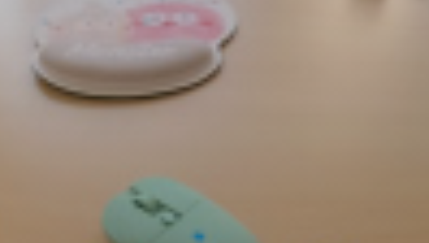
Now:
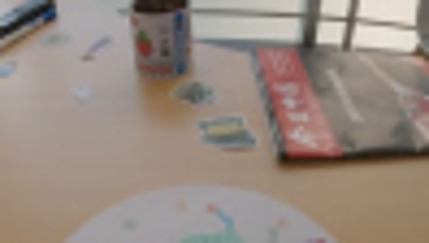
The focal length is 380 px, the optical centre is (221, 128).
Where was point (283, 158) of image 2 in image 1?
out of view
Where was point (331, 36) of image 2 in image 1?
out of view
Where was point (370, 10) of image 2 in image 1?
out of view
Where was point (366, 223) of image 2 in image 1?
[250, 1]
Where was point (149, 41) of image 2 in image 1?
out of view
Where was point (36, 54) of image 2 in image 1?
out of view
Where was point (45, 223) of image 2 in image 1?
out of view
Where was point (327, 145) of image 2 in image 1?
out of view
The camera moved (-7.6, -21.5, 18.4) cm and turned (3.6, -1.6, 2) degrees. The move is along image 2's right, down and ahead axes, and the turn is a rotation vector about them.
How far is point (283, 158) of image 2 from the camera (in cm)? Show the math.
In image 1: out of view, so can't triangulate
Depth ≈ 35.3 cm
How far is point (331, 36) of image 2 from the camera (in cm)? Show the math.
In image 1: out of view, so can't triangulate
Depth ≈ 188.4 cm
